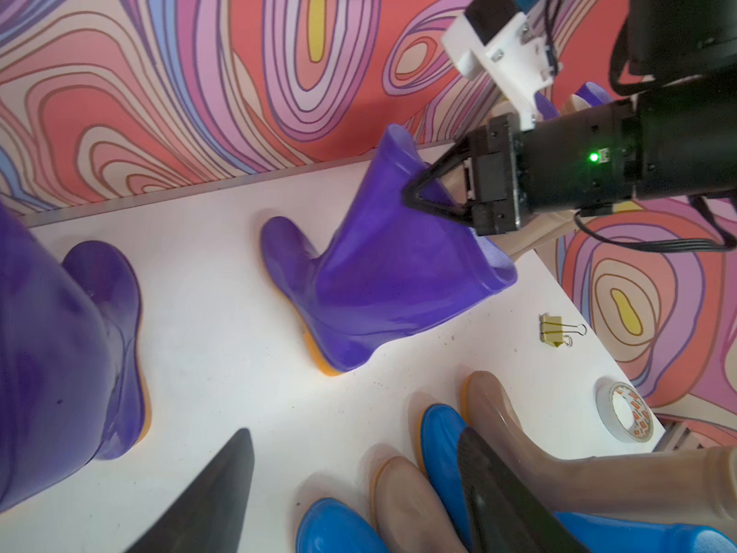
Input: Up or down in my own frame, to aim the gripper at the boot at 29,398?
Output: You'd move down.
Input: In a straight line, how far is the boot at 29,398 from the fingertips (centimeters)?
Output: About 17.4 cm straight-line.
